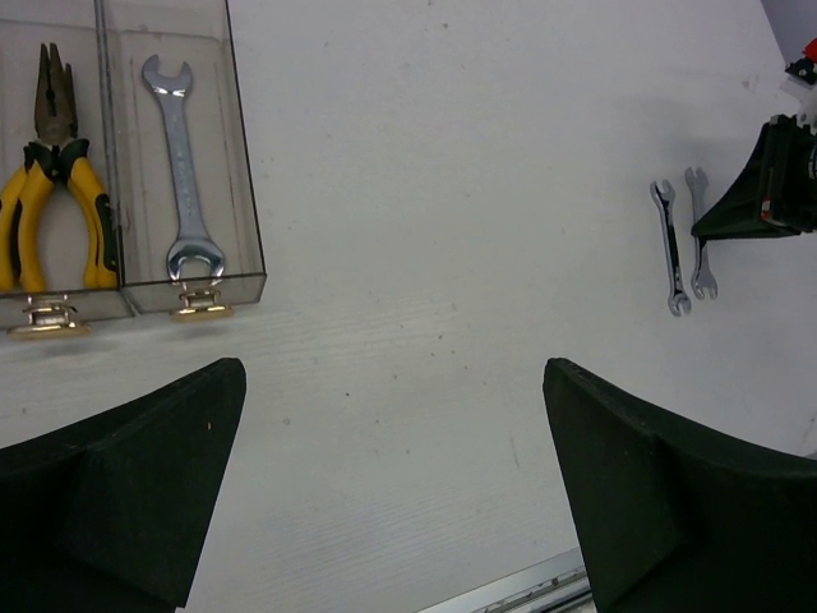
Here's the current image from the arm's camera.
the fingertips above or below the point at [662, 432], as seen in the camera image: above
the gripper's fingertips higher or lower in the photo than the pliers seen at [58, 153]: lower
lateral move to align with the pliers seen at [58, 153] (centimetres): left 21.6
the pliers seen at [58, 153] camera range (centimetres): 30.8
